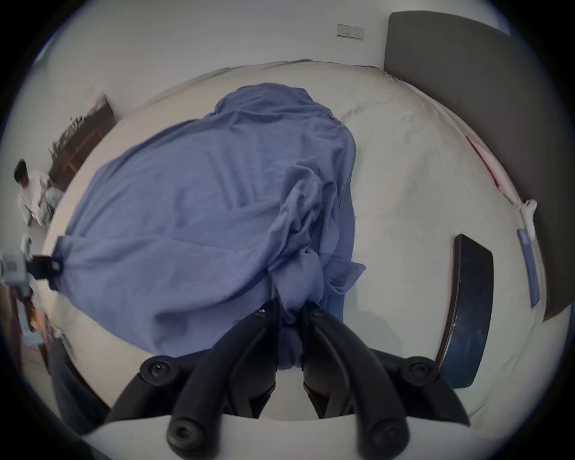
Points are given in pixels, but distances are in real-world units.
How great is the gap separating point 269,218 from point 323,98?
322 mm

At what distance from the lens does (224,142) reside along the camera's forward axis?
216 millimetres

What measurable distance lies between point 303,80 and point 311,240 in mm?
531

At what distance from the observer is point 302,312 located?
93 mm

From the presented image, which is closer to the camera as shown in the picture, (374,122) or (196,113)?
(374,122)

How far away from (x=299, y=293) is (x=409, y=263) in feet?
0.337

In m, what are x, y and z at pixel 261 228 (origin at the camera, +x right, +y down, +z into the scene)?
(-0.022, -0.002, 0.143)

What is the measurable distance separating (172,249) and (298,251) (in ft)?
0.382

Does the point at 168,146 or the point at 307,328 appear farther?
the point at 168,146

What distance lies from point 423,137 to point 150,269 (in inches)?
17.66

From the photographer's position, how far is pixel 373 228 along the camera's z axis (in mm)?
141

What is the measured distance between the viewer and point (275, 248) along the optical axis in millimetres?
120

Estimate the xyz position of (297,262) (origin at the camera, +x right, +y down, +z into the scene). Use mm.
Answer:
(7, 22, 117)

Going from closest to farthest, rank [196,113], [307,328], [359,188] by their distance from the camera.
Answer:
1. [307,328]
2. [359,188]
3. [196,113]

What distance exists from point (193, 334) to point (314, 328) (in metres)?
0.103

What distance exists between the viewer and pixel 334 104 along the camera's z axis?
0.891 feet

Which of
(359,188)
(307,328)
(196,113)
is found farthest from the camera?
(196,113)

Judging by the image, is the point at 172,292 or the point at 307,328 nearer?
the point at 307,328

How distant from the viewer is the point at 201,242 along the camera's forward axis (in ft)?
0.458

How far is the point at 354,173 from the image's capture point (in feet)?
0.569

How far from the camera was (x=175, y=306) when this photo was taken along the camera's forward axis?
0.368 feet

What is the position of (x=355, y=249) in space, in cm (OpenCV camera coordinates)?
(5.6, 1.5, 13.3)

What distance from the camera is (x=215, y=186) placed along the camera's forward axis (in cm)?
17.3
